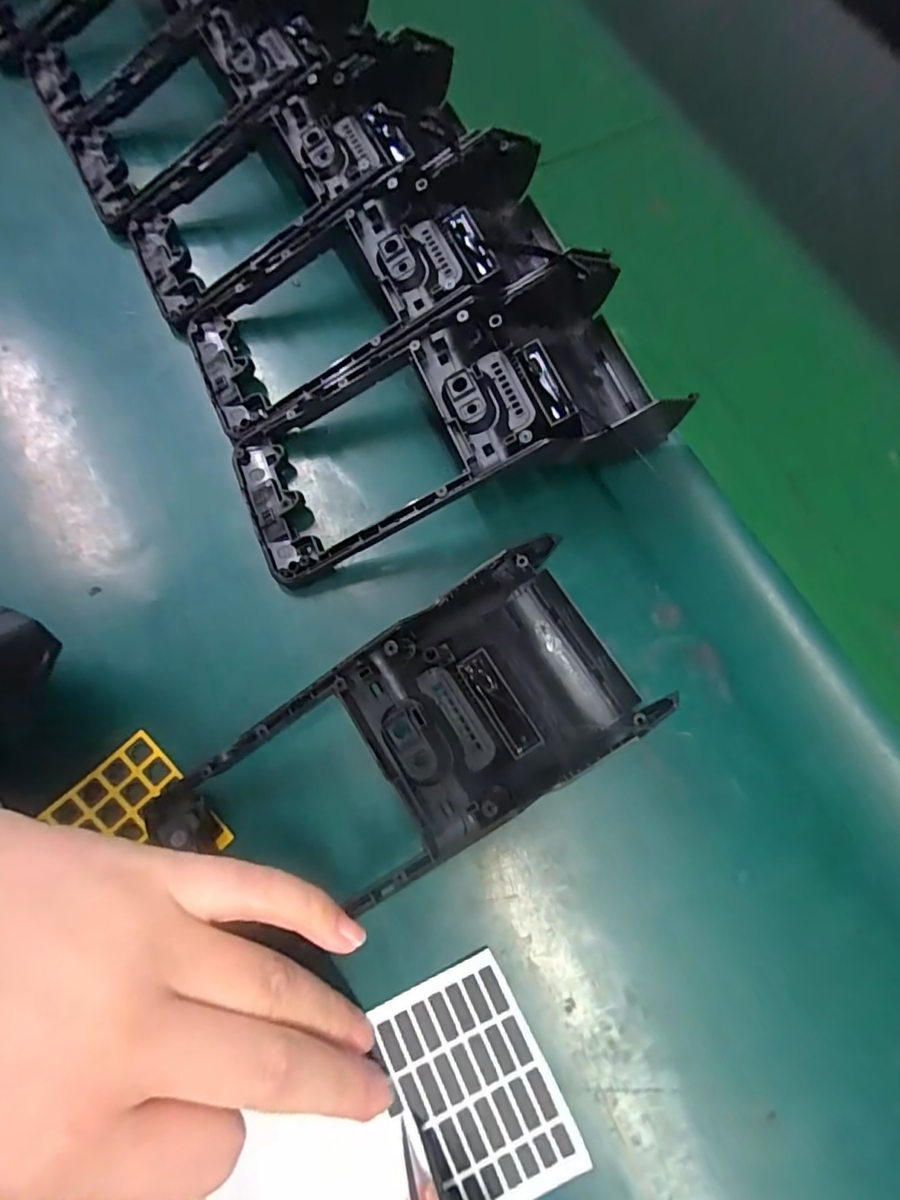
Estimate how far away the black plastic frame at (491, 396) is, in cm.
23.7
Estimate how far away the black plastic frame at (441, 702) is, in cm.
20.2
